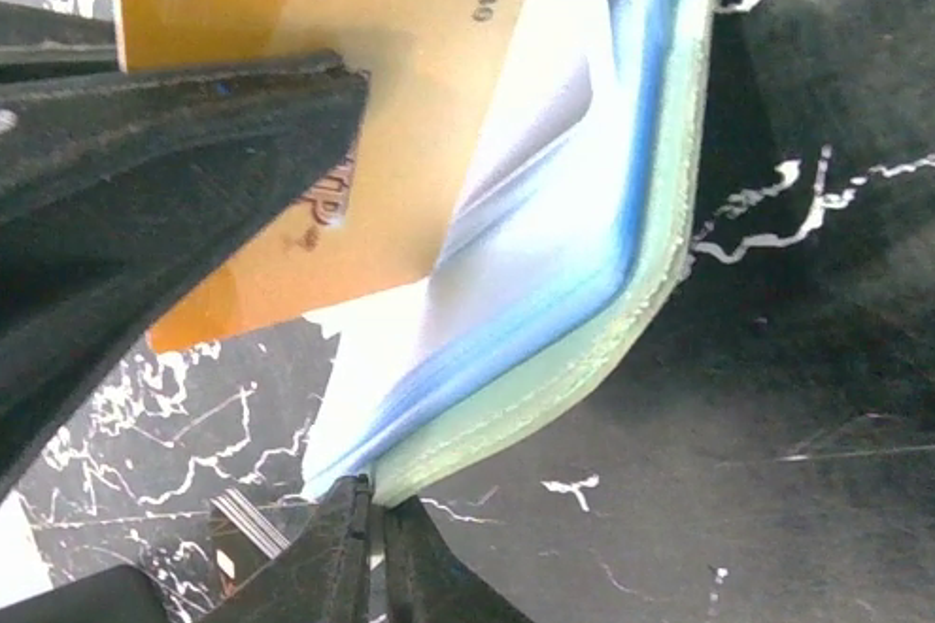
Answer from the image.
Along the gripper's pointing direction, the orange credit card lies ahead of the fingertips by 2.0 cm.
The left/right gap between the gripper fingers and the orange credit card measures 0.5 cm right.
